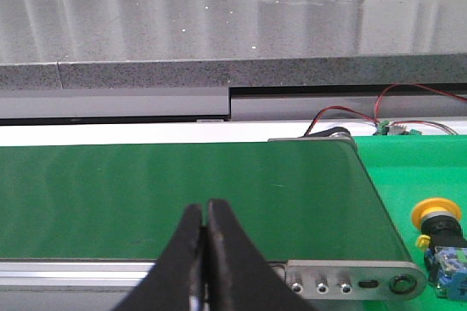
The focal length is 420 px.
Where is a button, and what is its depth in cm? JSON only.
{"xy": [441, 245], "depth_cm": 31.6}
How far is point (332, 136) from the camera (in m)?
0.391
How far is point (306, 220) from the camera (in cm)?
28.8
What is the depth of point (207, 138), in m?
0.533
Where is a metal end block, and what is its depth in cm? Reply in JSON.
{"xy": [346, 285], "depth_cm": 24.8}
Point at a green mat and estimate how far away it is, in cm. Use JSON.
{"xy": [436, 172], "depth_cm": 44.5}
